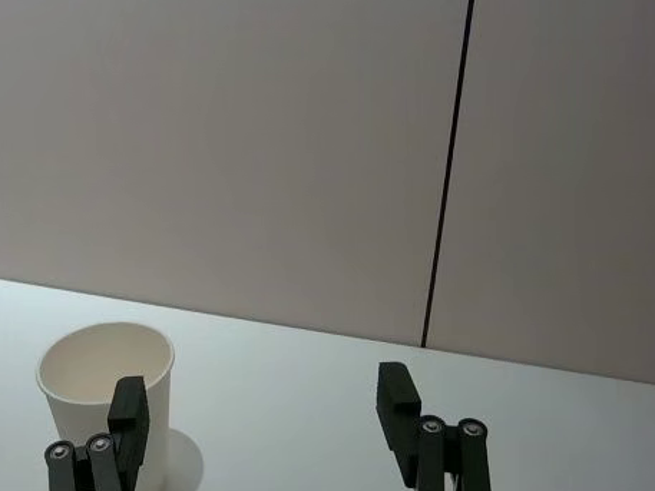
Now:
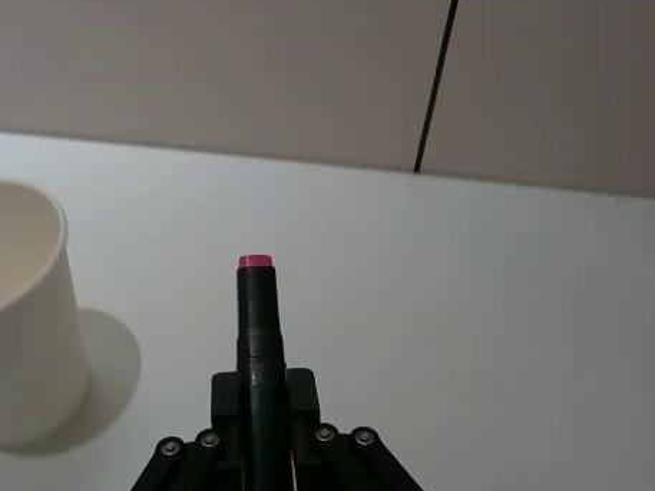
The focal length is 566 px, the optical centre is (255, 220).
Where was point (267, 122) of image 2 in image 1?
[308, 302]
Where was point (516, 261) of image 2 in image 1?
[502, 418]
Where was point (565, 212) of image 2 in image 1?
[544, 383]
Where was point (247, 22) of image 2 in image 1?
[296, 228]
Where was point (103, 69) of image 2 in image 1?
[189, 256]
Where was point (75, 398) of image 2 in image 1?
[155, 487]
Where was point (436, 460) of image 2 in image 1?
out of view
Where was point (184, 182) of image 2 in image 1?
[242, 342]
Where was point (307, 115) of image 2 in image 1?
[339, 298]
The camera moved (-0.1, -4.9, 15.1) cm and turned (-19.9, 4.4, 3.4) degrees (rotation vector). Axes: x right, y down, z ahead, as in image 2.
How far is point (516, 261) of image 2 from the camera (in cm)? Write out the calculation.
In image 1: (502, 418)
Lens distortion: small
Without the rotation = (502, 418) rotated by (19.9, -4.4, -3.4) degrees = (445, 199)
Shift in x = 445 − 516 = -71 px
Pixels from centre = 445 − 255 = 190 px
Depth = (focal length × move right − pixels from centre × move ahead) / shift = (566 × (-0.1) − 190 × 15.1) / (-71) = (-56.6 − 2869) / (-71) = -2925.6 / (-71) = 41.2 cm
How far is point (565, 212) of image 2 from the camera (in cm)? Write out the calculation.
In image 1: (544, 383)
Lens distortion: small
Without the rotation = (544, 383) rotated by (19.9, -4.4, -3.4) degrees = (486, 165)
Shift in x = 486 − 565 = -79 px
Pixels from centre = 486 − 255 = 231 px
Depth = (focal length × move right − pixels from centre × move ahead) / shift = (566 × (-0.1) − 231 × 15.1) / (-79) = (-56.6 − 3488.1) / (-79) = -3544.7 / (-79) = 44.9 cm
